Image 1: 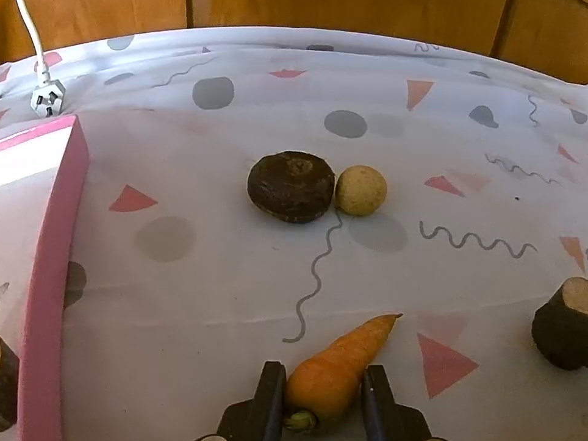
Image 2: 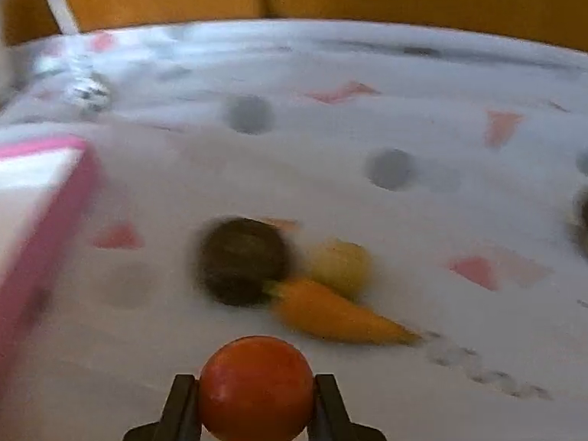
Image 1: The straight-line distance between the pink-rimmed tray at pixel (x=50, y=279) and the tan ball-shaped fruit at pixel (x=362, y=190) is 14.3 cm.
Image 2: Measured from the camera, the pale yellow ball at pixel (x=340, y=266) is 19.2 cm away.
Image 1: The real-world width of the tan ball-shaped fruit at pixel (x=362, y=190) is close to 2.6 cm.
